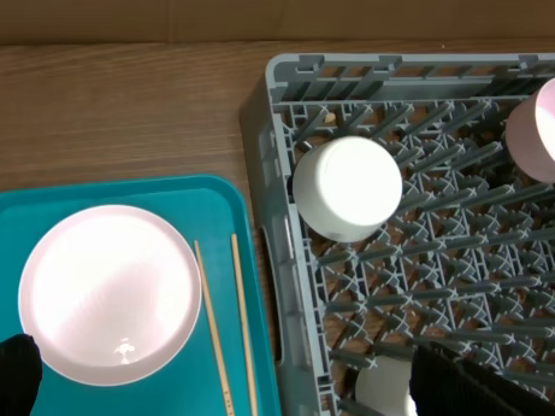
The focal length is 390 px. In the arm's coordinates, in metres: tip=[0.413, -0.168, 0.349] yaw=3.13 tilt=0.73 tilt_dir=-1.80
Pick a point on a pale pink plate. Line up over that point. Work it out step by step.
Pale pink plate: at (110, 294)
Where the gripper would land: (164, 327)
Gap right in the image: about -0.060 m
Gap up in the image: about 0.033 m
Image right, in the arm's axes = (cos(yaw), sin(yaw)) = (cos(3.13), sin(3.13)) = (-1.000, 0.012)
Image up, in the arm's axes = (-sin(yaw), cos(yaw)) = (-0.012, -1.000)
Move = gap right * image right + gap up * image up = -0.060 * (-1.000, 0.012) + 0.033 * (-0.012, -1.000) = (0.060, -0.034) m
Goal = tip + move = (0.413, -0.168) + (0.060, -0.034) = (0.473, -0.202) m
Length of the move = sqrt(0.060^2 + (-0.034)^2) = 0.069 m
Lined up before the move (within 0.02 m)? 0.069 >= 0.02, so no
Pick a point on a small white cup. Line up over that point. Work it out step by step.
Small white cup: at (348, 180)
Where the gripper would land: (164, 327)
Gap right in the image: about 0.173 m
Gap up in the image: about 0.148 m
Image right, in the arm's axes = (cos(yaw), sin(yaw)) = (cos(3.13), sin(3.13)) = (-1.000, 0.012)
Image up, in the arm's axes = (-sin(yaw), cos(yaw)) = (-0.012, -1.000)
Move = gap right * image right + gap up * image up = 0.173 * (-1.000, 0.012) + 0.148 * (-0.012, -1.000) = (-0.175, -0.146) m
Goal = tip + move = (0.413, -0.168) + (-0.175, -0.146) = (0.238, -0.314) m
Length of the move = sqrt((-0.175)^2 + (-0.146)^2) = 0.228 m
Lined up before the move (within 0.02 m)? 0.228 >= 0.02, so no
